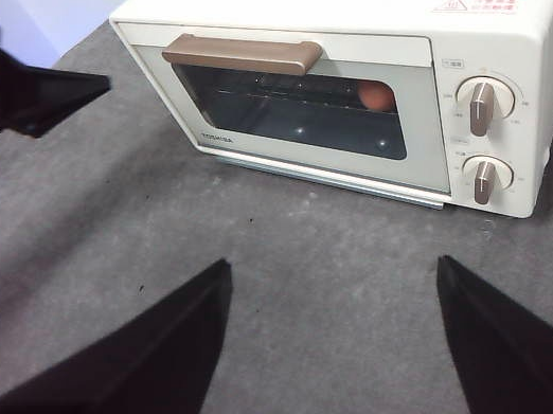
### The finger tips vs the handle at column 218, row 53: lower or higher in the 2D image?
lower

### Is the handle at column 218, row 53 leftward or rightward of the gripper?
left

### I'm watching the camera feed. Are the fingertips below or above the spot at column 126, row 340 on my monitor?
above

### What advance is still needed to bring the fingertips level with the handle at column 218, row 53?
26 cm

